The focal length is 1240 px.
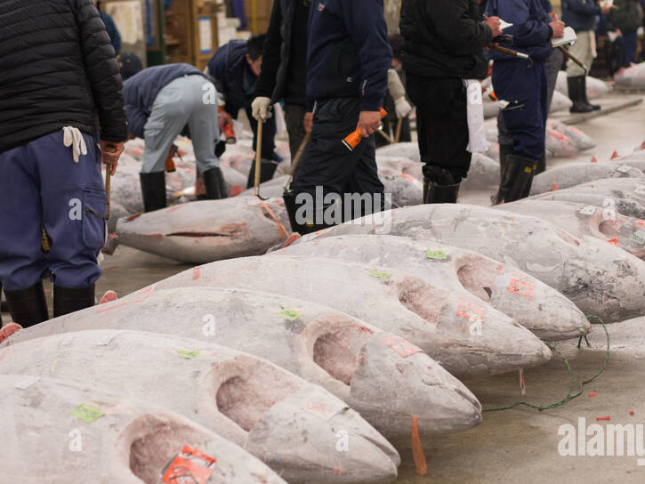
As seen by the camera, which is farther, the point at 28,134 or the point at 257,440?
the point at 28,134

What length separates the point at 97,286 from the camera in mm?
7267

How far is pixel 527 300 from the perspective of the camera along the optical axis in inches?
188

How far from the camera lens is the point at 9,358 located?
374 cm

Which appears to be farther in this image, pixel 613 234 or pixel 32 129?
pixel 613 234

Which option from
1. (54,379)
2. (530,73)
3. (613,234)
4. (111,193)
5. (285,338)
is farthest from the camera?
(111,193)

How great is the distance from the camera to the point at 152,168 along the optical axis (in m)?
8.28

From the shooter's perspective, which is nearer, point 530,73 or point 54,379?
point 54,379

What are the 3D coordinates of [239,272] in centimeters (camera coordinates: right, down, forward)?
(-31, 12, 473)

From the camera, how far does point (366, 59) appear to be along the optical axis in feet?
20.3

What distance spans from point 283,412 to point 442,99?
150 inches

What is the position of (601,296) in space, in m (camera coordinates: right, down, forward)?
(1.18, 0.23, 5.25)

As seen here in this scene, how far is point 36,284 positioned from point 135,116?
11.7 ft

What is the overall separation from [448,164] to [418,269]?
234 cm

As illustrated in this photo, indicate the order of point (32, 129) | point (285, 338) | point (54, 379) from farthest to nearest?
point (32, 129), point (285, 338), point (54, 379)

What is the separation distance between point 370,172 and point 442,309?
7.29ft

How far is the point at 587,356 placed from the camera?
5.29 metres

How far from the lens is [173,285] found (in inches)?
188

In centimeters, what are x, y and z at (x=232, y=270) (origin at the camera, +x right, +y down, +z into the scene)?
(-34, 11, 474)

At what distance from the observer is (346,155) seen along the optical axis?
6.33 metres

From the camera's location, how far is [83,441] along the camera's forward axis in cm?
310

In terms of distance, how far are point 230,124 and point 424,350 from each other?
5495 millimetres

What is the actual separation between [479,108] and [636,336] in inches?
78.1
